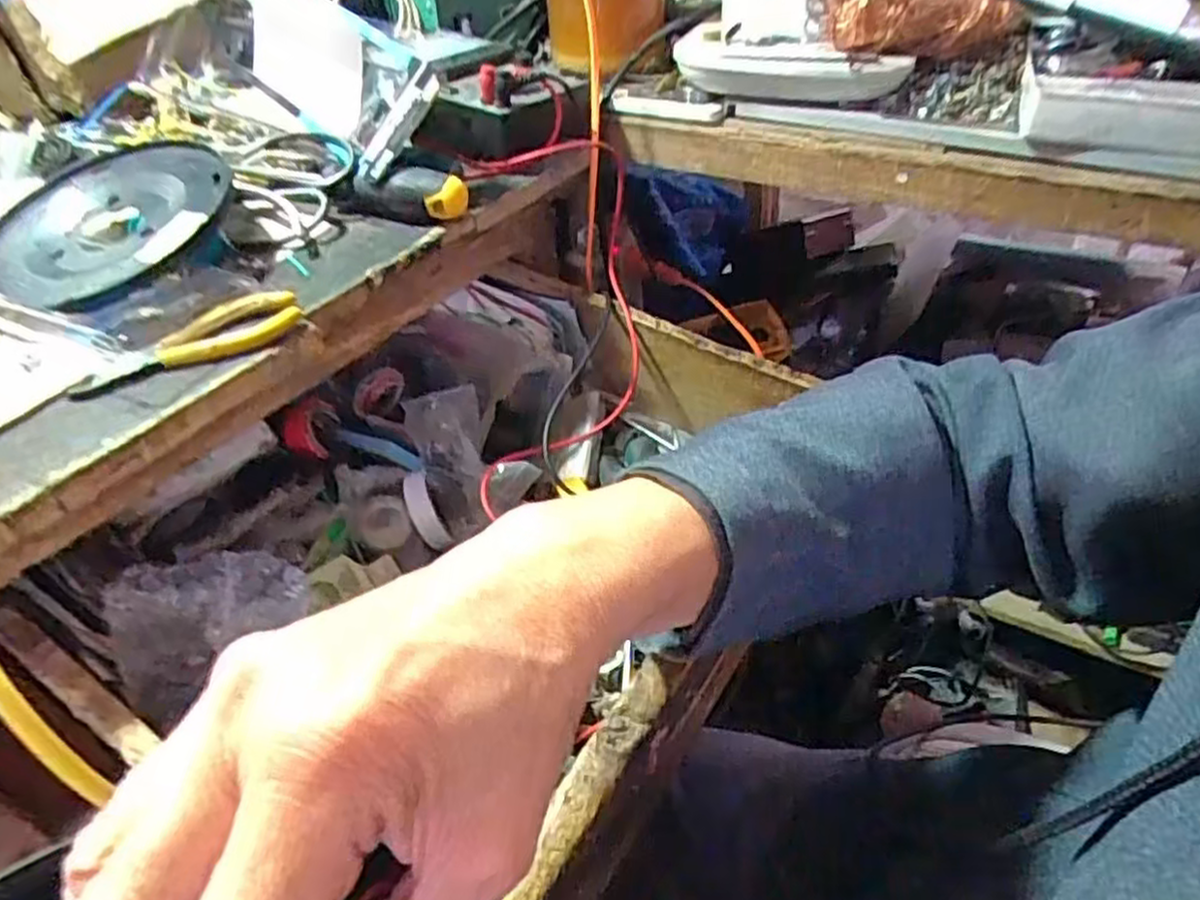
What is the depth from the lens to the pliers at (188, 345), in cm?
37.0
